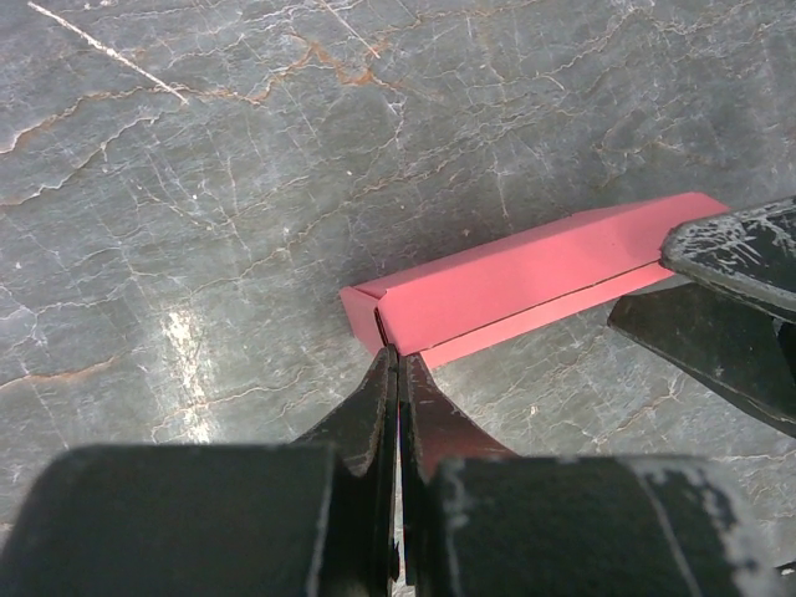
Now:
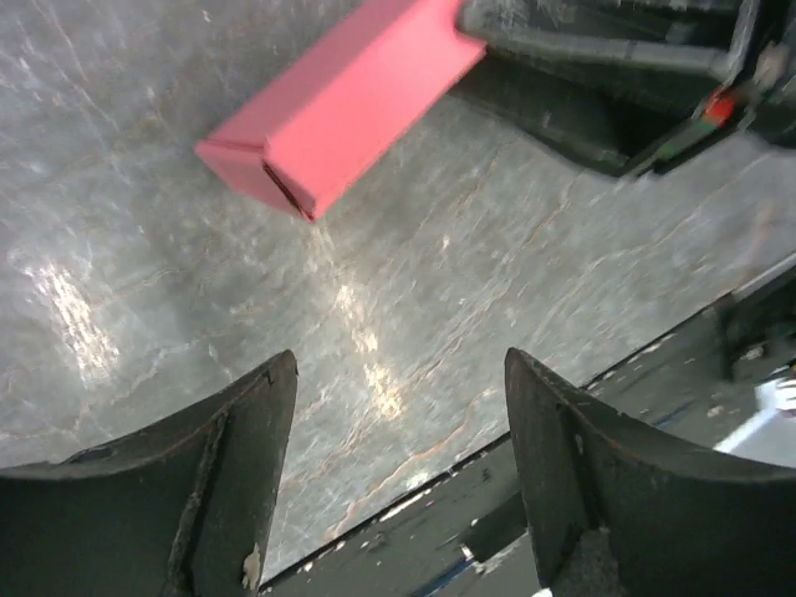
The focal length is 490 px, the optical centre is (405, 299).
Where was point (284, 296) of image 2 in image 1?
hidden
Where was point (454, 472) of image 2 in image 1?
out of view
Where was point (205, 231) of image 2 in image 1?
[301, 359]
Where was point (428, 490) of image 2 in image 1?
out of view
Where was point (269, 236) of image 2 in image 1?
[357, 374]
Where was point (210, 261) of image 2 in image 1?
[298, 387]
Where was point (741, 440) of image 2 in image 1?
out of view
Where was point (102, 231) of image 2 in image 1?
[212, 343]
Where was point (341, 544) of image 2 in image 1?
out of view
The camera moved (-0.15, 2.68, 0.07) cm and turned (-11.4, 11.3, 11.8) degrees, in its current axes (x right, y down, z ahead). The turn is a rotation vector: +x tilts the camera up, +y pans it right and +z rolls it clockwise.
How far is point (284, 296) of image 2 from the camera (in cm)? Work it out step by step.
In image 1: hidden, so can't triangulate
Depth ≈ 22.9 cm
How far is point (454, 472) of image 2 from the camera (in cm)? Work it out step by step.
In image 1: out of view, so can't triangulate
Depth ≈ 28.4 cm
